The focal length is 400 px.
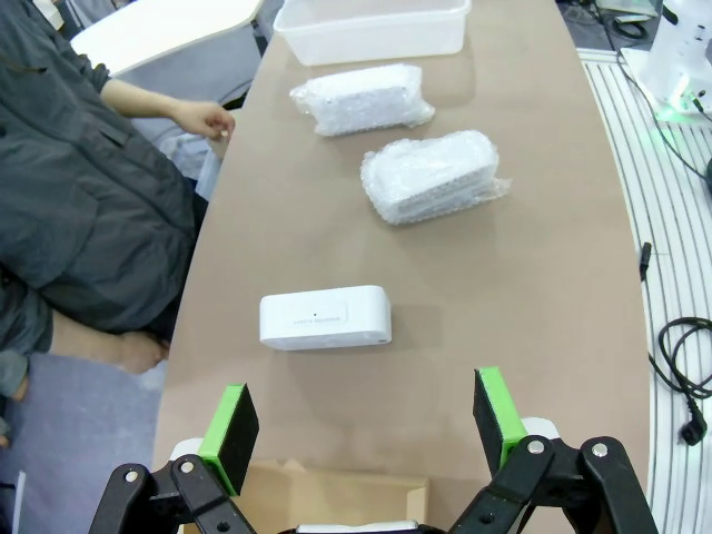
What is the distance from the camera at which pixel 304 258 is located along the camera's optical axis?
0.512 m

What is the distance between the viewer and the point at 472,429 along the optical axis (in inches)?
15.30

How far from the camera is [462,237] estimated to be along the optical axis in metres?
0.476

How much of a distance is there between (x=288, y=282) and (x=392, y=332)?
0.485ft

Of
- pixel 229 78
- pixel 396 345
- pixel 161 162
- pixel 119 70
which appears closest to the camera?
pixel 396 345

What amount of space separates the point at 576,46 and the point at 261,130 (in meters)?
1.975

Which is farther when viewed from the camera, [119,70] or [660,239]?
[119,70]

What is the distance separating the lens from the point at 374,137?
1.861 feet

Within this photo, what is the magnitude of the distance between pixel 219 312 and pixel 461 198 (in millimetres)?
338

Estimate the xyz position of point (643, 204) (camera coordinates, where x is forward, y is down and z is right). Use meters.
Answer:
(0.569, -0.120, 0.488)

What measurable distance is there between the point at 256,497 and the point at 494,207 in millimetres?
450

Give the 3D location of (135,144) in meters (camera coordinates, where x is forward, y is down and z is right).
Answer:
(0.585, -0.219, -0.378)

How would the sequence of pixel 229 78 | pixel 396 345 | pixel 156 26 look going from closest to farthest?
pixel 396 345, pixel 156 26, pixel 229 78

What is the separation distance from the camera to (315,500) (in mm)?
390

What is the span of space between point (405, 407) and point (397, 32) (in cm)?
54.7

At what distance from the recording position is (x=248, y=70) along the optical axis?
2177 mm

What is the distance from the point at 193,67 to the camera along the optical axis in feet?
7.784

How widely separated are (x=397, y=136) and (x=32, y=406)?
7.721ft

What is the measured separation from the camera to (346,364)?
17.57 inches

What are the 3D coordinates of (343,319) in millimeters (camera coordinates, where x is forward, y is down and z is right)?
(393, 45, -16)

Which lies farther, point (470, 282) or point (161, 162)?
point (161, 162)

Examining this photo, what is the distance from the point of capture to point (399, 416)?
0.411 meters

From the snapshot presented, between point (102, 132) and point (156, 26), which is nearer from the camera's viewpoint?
point (102, 132)
